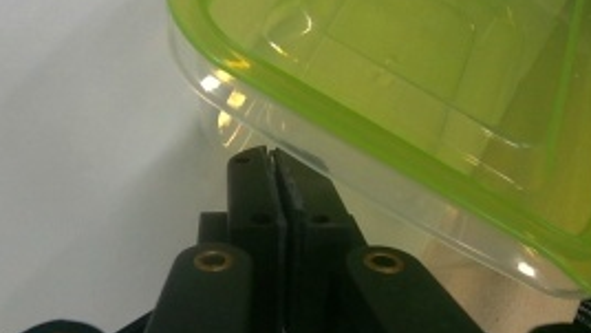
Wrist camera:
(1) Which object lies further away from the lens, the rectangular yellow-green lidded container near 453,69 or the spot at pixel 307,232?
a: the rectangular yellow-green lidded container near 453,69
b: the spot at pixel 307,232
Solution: a
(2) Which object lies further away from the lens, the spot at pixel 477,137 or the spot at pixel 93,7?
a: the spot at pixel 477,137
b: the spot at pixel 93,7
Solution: a
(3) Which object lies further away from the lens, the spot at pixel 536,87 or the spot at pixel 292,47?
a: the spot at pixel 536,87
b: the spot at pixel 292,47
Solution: a
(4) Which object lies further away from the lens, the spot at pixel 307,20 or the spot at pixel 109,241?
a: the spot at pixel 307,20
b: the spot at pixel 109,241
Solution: a
